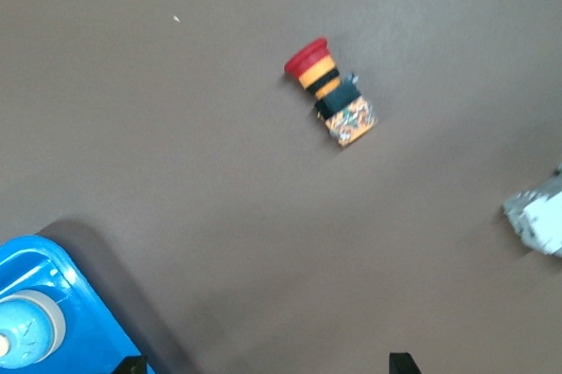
<question>Judging by the photo, is the tray at pixel (x=91, y=316) left of the gripper fingertips or right of them?</question>
<answer>Left</answer>
<question>Suppose the gripper extends 300 millimetres forward. Do the fingertips end up beyond the point level with the tray at pixel (x=91, y=316)? Yes or no?</question>
<answer>Yes</answer>
